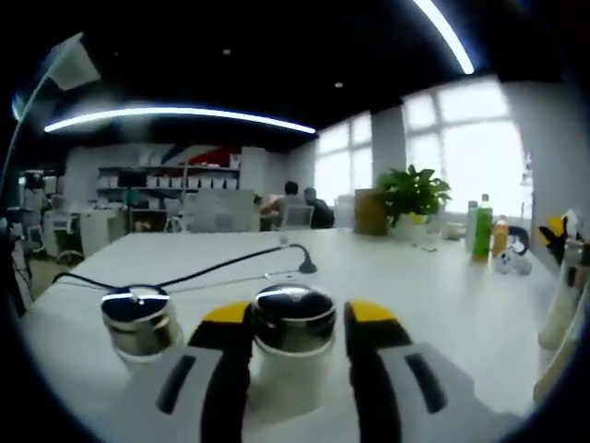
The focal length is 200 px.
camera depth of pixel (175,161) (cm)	400
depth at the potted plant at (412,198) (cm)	80
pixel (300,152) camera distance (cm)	491
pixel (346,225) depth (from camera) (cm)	118
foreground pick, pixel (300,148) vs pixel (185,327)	pixel (185,327)
